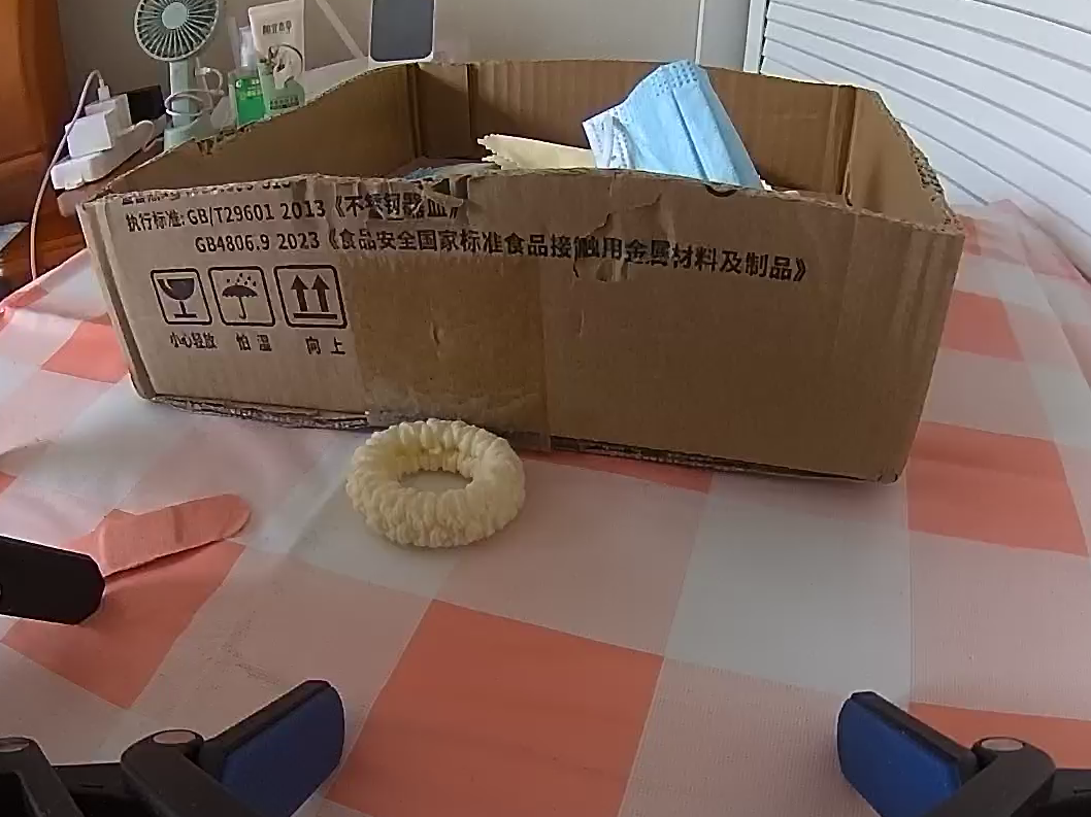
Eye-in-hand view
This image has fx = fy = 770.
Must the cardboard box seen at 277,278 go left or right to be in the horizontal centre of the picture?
right

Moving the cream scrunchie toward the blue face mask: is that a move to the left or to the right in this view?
right

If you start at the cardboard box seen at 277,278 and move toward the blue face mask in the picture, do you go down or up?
up

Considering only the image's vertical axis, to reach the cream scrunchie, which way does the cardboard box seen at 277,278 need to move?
down

